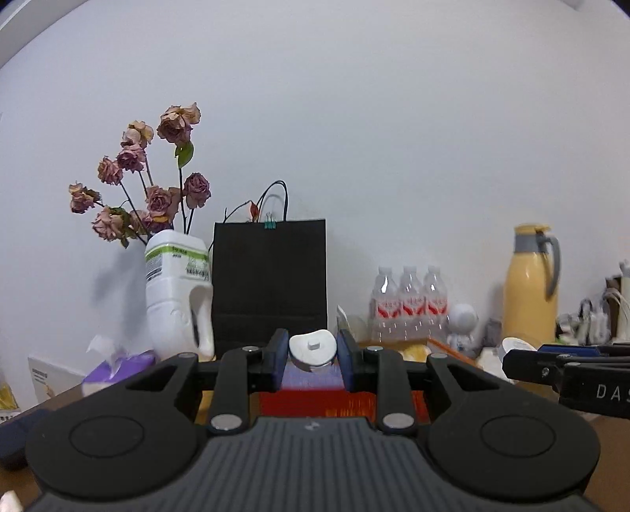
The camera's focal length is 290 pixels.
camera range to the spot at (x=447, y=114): 70.1 centimetres
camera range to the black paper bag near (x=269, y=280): 60.7 centimetres
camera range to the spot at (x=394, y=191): 70.7 centimetres
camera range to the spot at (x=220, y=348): 60.0 centimetres
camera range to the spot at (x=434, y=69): 70.0 centimetres
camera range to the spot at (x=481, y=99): 69.7 centimetres
